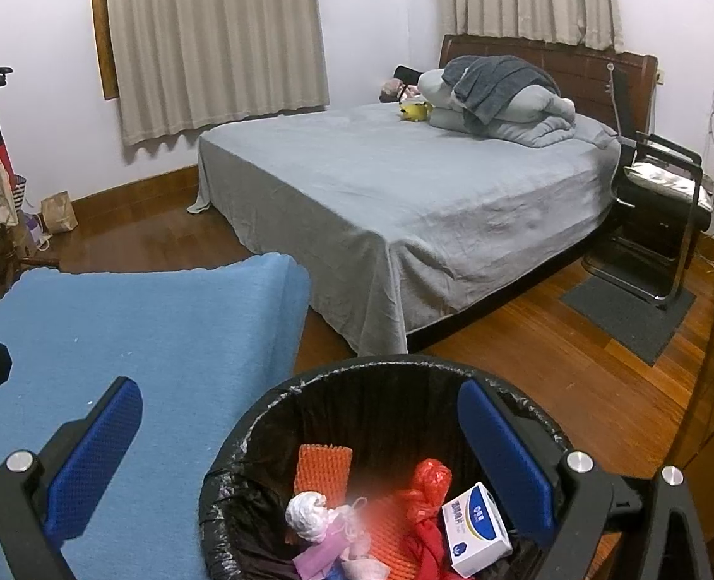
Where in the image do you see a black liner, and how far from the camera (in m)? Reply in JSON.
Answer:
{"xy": [249, 422], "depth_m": 0.350}

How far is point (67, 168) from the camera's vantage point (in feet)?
6.408

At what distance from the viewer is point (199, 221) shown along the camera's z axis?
206.6 cm

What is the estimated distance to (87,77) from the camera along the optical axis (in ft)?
5.728

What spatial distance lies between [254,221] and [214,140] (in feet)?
2.168

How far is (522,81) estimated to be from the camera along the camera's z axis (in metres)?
1.454

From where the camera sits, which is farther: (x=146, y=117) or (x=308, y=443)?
(x=146, y=117)

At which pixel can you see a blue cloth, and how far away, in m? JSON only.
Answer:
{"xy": [148, 340], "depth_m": 0.472}

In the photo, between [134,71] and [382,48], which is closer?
[134,71]

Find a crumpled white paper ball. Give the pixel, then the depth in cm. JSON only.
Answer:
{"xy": [309, 514], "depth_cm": 34.5}

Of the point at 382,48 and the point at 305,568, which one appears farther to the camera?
the point at 382,48

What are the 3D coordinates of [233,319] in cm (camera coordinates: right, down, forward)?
(-17.0, 4.1, 51.9)

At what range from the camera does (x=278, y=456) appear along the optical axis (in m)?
0.374

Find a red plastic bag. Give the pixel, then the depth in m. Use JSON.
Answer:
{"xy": [428, 482], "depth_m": 0.374}

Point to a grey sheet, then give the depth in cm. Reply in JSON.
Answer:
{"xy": [394, 190], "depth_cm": 100.8}

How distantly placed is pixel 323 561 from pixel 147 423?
24.2 centimetres

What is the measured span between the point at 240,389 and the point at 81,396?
210 millimetres

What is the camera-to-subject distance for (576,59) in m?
1.830

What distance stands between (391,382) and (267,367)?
163 mm

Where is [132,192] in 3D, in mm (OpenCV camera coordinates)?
(-1529, -674, 2271)

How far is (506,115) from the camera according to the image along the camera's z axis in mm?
1516

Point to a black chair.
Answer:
(652, 211)

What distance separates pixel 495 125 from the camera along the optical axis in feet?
5.201
